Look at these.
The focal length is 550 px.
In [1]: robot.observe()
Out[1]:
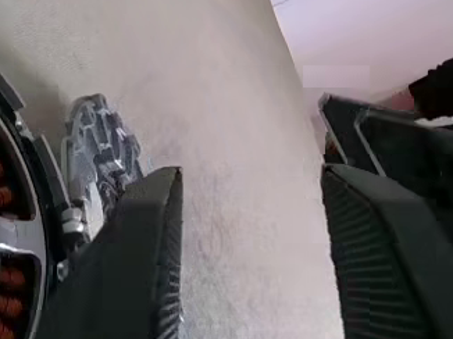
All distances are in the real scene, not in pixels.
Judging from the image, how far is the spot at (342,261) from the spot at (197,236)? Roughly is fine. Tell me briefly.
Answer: roughly 15 cm
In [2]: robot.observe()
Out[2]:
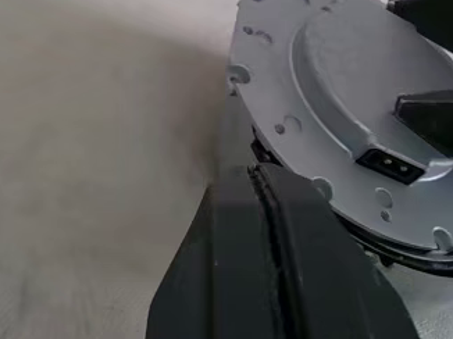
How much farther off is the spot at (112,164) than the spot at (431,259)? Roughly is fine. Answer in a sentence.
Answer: My estimate is 2 cm.
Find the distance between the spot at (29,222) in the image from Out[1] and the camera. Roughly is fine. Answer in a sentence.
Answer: It's 13 cm away.
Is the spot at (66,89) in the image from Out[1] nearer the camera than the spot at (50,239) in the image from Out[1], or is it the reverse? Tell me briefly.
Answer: The spot at (50,239) in the image from Out[1].
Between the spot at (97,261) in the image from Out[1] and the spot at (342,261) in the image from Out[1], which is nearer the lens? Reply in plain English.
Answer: The spot at (97,261) in the image from Out[1], it seems.
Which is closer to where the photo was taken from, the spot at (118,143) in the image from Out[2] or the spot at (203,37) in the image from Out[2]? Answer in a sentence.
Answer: That would be the spot at (118,143) in the image from Out[2].
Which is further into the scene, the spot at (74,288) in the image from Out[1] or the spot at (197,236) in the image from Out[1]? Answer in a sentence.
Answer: The spot at (197,236) in the image from Out[1] is farther.
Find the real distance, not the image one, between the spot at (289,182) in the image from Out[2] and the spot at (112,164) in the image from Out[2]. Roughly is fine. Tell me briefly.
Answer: approx 8 cm
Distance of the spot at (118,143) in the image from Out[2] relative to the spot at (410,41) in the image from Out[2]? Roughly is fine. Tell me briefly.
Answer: 9 cm or so.
